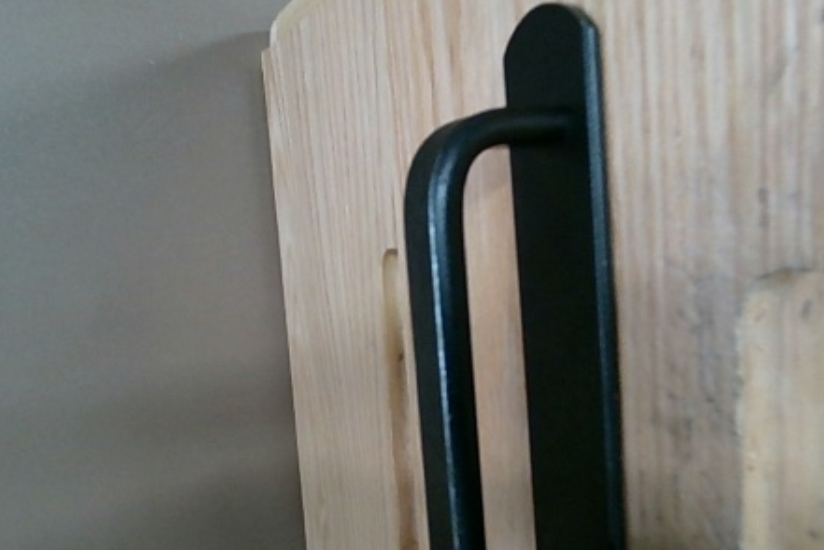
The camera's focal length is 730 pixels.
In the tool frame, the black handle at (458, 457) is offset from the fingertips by 2 centimeters to the right, 3 centimeters up and 3 centimeters back.
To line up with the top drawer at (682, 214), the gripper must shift right.
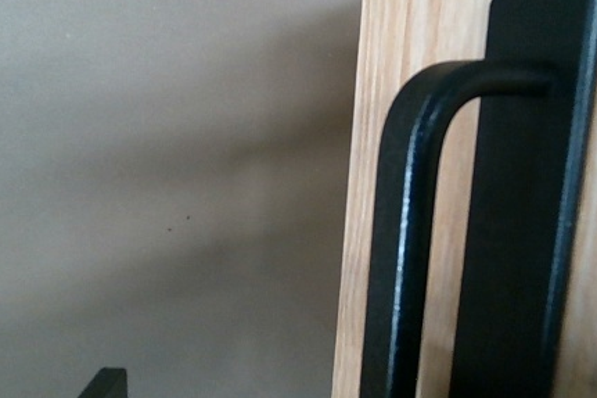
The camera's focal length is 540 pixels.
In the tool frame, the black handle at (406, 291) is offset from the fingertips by 4 centimeters to the right, 4 centimeters up and 5 centimeters back.
